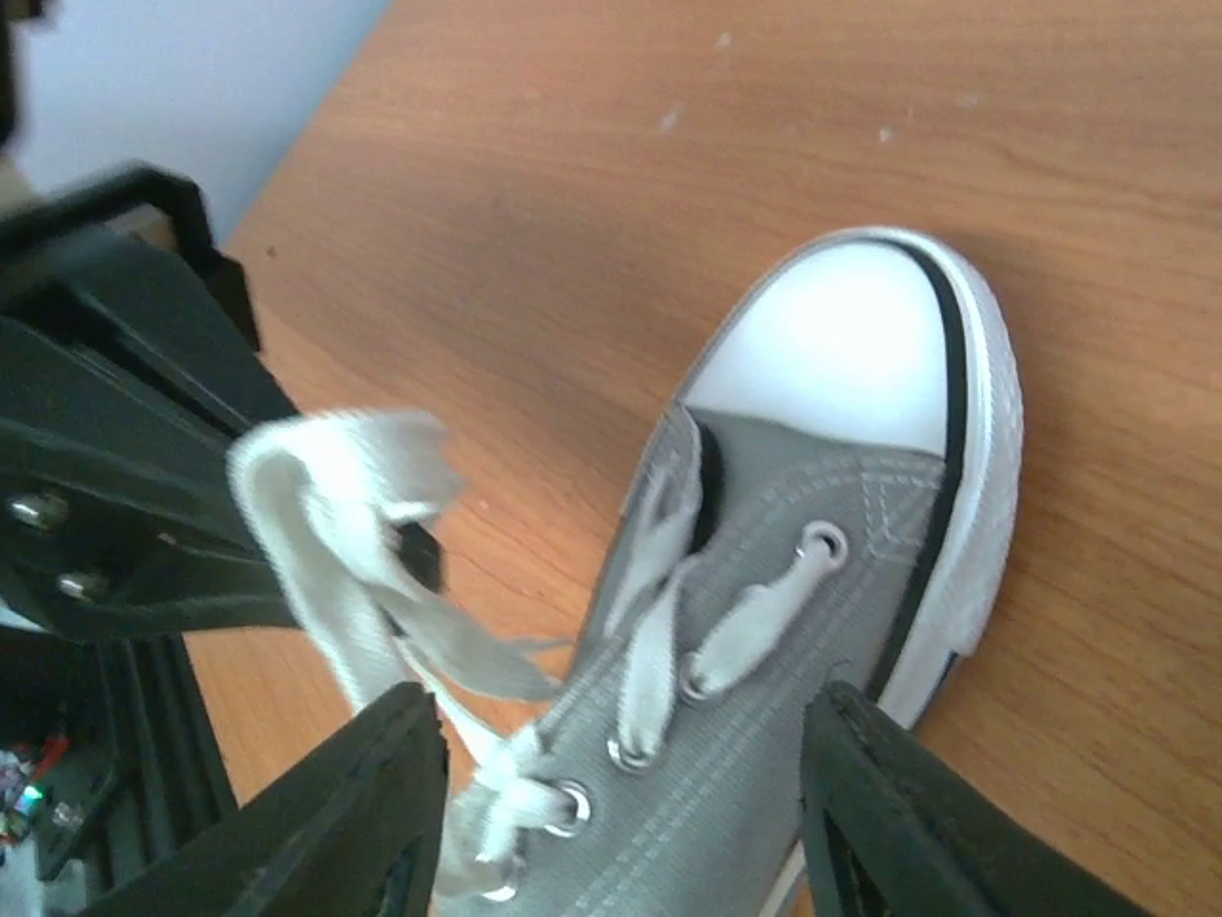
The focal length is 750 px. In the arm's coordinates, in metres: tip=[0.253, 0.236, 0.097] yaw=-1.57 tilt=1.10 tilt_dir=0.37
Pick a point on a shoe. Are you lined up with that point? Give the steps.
Shoe: pixel (816, 526)
Going straight down, the gripper lands at: (780, 769)
Offset right in the picture ≈ 0.014 m
Offset up in the picture ≈ 0.040 m
Picture right, in the arm's axes = (cos(yaw), sin(yaw)) = (cos(-1.57), sin(-1.57)) = (0.001, -1.000)
Picture up, in the arm's axes = (-sin(yaw), cos(yaw)) = (1.000, 0.001)
Move = offset right × picture right + offset up × picture up = 0.014 × (0.001, -1.000) + 0.040 × (1.000, 0.001) = (0.040, -0.014) m
New position = tip + move = (0.253, 0.236) + (0.040, -0.014) = (0.293, 0.222) m
Length of the move = √(0.040² + (-0.014)²) = 0.042 m
Lined up (within 0.02 m)? 0.042 ≥ 0.02, so no
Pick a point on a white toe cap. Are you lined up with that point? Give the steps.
White toe cap: pixel (833, 352)
Going straight down, the gripper lands at: (780, 769)
Offset right in the picture ≈ 0.021 m
Offset up in the picture ≈ 0.080 m
Picture right, in the arm's axes = (cos(yaw), sin(yaw)) = (cos(-1.57), sin(-1.57)) = (0.001, -1.000)
Picture up, in the arm's axes = (-sin(yaw), cos(yaw)) = (1.000, 0.001)
Move = offset right × picture right + offset up × picture up = 0.021 × (0.001, -1.000) + 0.080 × (1.000, 0.001) = (0.080, -0.021) m
New position = tip + move = (0.253, 0.236) + (0.080, -0.021) = (0.333, 0.215) m
Length of the move = √(0.080² + (-0.021)²) = 0.083 m
Lined up (within 0.02 m)? 0.083 ≥ 0.02, so no
